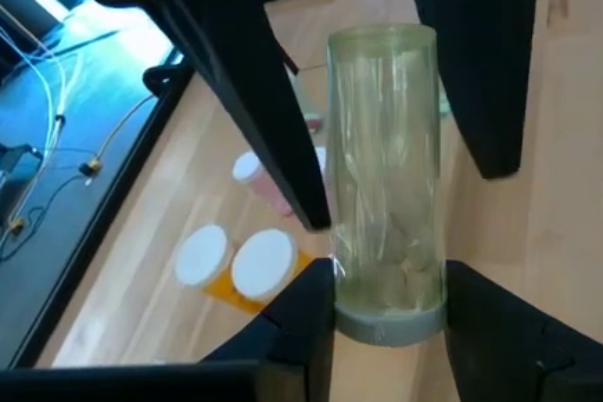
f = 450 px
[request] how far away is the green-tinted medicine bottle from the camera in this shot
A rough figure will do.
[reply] 0.09 meters
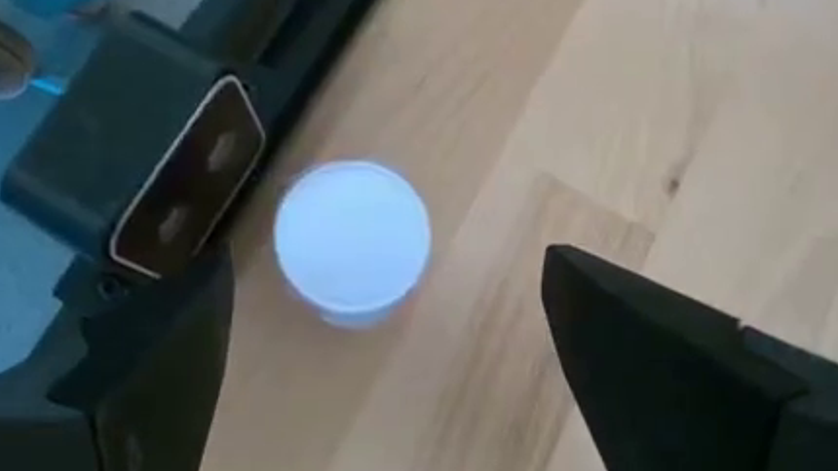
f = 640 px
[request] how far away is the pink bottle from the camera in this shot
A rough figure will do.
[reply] 0.11 meters
